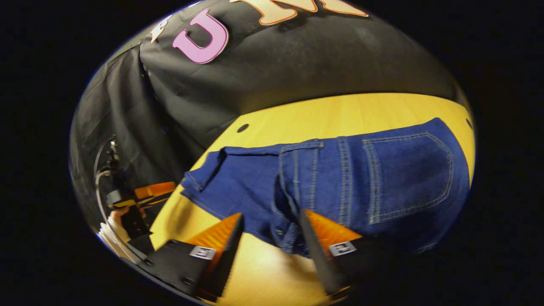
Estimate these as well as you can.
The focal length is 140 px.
Report the depth value at the surface at [267, 150]. Answer: Estimated at 11.1 inches.
How much farther away does the surface at [162, 122] sit than the surface at [332, 158]? Answer: 9.9 inches farther.
Checking: how far is the surface at [377, 116] from my camera right now? Answer: I'd estimate 9.7 inches.
What's the distance from my viewpoint to the surface at [163, 163]? Answer: Looks like 18.7 inches.
How far away from the viewer does the surface at [320, 206] sit? Answer: Its depth is about 6.2 inches.
